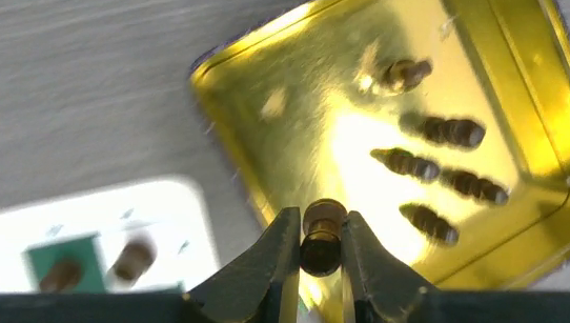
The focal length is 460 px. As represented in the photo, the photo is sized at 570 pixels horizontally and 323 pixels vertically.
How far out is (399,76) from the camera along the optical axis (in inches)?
9.20

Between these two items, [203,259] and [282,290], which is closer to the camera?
[282,290]

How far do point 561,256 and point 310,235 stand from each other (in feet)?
0.53

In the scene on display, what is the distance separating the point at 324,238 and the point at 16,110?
7.50 inches

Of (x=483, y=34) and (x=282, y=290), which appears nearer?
(x=282, y=290)

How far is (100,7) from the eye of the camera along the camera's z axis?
24.1 cm

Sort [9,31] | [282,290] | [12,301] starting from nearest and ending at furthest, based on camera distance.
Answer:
[12,301]
[282,290]
[9,31]

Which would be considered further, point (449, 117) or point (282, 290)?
point (449, 117)

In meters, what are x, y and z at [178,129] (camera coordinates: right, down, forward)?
(-0.056, -0.017, 0.249)

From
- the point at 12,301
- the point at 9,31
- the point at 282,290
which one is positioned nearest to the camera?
the point at 12,301

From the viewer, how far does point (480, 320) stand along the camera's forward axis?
31 millimetres

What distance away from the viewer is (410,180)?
25.7 centimetres

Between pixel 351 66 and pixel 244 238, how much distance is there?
11.2 centimetres

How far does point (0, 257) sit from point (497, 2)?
29.6 centimetres

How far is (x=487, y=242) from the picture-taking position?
26.4cm

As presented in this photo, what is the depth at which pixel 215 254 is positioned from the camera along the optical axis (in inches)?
10.07

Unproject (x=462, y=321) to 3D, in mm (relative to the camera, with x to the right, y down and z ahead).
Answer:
(13, 12, 32)

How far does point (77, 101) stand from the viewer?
24.4 centimetres

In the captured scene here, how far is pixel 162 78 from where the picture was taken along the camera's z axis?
246 mm

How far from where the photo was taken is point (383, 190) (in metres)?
0.26

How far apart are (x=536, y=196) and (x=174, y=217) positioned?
0.700 ft

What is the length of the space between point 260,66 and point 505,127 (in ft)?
0.48

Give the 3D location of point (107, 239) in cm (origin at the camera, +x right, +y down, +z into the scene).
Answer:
(-9.3, 4.1, 25.0)
